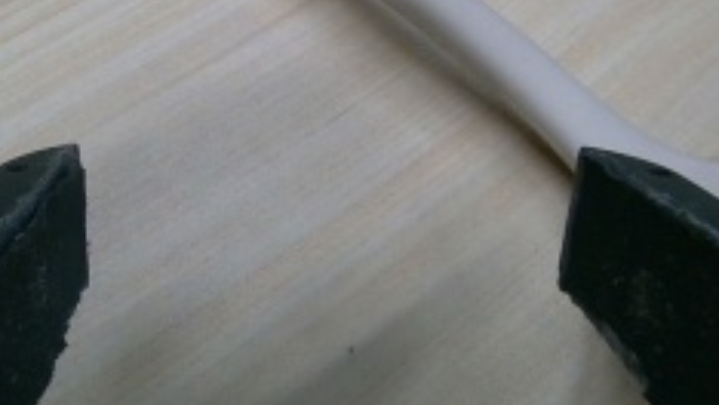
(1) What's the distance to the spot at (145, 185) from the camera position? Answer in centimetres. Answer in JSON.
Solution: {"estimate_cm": 13.1}
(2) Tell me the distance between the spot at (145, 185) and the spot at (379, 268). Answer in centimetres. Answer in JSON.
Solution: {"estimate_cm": 4.9}
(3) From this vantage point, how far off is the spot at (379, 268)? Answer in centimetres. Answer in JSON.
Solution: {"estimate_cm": 13.4}
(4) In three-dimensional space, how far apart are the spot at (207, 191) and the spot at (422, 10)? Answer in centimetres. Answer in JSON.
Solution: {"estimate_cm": 6.3}
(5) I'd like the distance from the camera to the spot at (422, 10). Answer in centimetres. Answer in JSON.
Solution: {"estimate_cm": 14.9}
